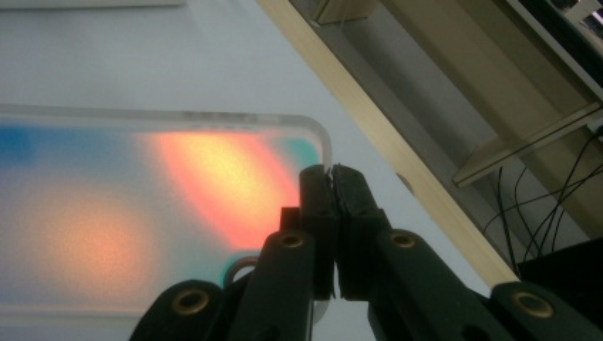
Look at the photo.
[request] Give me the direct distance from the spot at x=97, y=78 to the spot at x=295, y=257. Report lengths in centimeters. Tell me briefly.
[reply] Just about 27.8 cm.
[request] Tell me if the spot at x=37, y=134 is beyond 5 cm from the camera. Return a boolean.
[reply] true
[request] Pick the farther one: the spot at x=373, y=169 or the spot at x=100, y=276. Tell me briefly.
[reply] The spot at x=373, y=169 sits farther back.
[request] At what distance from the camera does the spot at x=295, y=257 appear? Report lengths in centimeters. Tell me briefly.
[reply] Maybe 6.3 cm.
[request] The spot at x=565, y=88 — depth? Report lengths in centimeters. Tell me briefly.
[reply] Roughly 125.6 cm from the viewpoint.
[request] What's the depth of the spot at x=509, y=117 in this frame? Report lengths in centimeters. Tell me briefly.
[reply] 143.9 cm.
